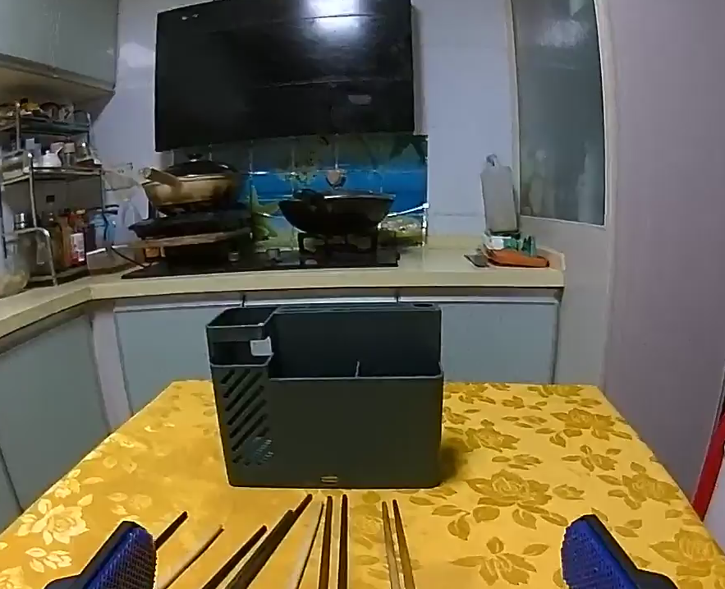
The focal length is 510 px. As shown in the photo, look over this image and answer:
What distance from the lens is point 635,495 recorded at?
0.41 meters

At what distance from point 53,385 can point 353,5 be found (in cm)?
138.6

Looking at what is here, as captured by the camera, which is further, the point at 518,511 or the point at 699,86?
the point at 699,86

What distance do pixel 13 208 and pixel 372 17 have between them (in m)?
1.26

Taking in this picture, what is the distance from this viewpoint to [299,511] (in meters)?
0.41

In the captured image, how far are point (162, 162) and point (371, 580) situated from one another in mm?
1685

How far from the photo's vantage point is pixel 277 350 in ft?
1.52

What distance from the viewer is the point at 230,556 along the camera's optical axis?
351 mm

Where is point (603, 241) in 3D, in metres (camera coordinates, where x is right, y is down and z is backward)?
(0.450, -0.115, -0.874)

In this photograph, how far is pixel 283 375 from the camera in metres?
0.47

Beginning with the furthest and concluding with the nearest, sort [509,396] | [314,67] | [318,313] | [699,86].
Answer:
[314,67], [699,86], [509,396], [318,313]

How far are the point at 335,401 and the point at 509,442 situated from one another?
224 mm

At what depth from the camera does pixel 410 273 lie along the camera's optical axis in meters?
1.14

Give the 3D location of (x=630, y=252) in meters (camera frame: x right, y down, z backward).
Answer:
(0.487, -0.094, -0.836)

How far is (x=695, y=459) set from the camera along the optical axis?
0.90m

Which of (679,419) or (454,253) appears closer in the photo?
(679,419)

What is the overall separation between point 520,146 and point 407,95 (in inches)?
15.71

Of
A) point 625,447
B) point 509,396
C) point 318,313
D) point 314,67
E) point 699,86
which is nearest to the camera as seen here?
point 318,313

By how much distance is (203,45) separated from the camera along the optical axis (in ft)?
4.83

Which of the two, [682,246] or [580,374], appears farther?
[580,374]

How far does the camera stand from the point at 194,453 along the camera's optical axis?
522 millimetres

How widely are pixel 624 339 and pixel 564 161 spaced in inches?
19.47

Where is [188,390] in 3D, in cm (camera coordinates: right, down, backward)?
(-26.3, 13.9, -72.1)
